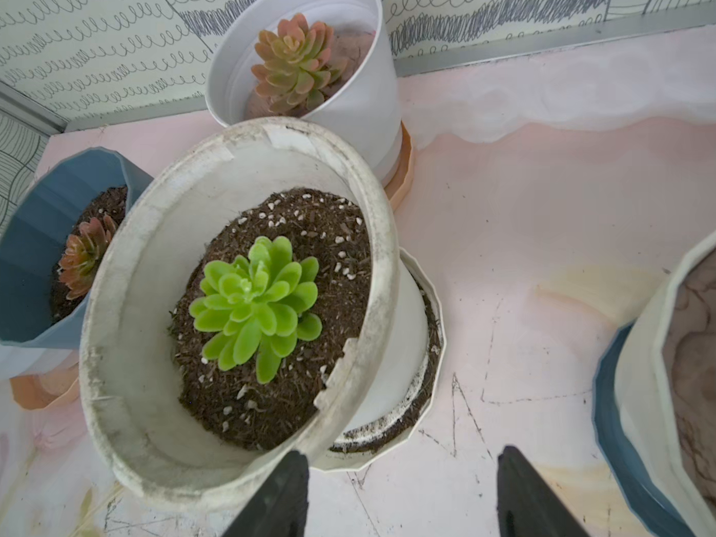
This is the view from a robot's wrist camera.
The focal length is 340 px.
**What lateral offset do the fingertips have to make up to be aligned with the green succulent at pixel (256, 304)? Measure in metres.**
0.069 metres left

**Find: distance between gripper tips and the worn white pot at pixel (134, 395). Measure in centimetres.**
15.2 centimetres

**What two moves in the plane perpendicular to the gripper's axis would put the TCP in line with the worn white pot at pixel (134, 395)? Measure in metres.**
0.132 metres left, 0.041 metres down

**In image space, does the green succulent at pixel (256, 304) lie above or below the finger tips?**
above

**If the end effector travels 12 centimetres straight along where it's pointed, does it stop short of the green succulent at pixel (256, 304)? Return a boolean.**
false

